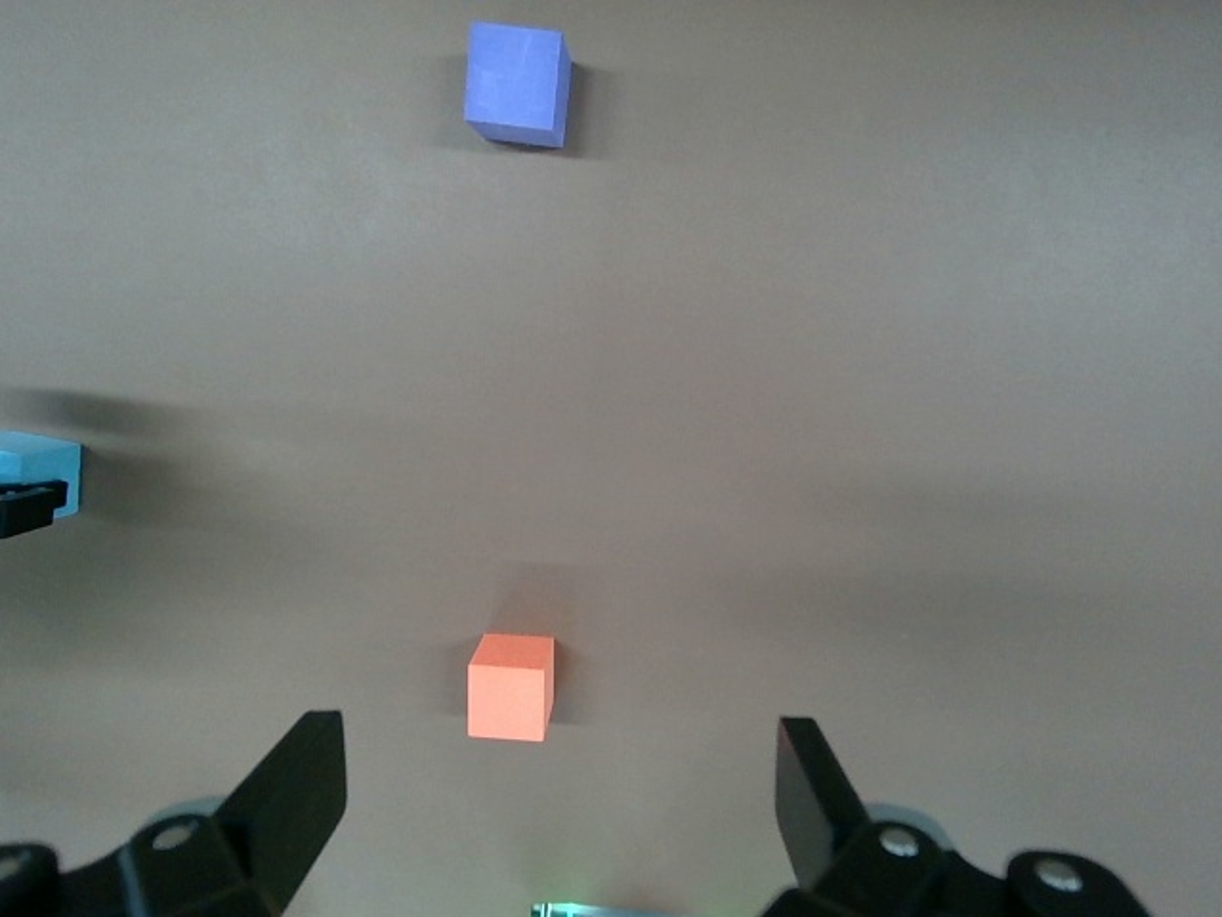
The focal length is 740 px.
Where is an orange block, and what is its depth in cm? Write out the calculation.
Location: (512, 684)
Edges: (510, 635), (510, 740)
Size in pixels = 740 − 635 = 105 px
Real size ≈ 8.3 cm
Distance from the camera = focal length × real size / size in pixels = 740 × 8.3 / 105 = 58.5 cm
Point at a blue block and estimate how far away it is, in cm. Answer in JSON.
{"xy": [39, 469], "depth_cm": 56.3}
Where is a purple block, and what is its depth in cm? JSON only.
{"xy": [518, 86], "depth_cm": 48.0}
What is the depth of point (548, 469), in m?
0.596
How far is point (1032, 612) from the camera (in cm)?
60.5
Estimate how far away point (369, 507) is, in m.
0.609
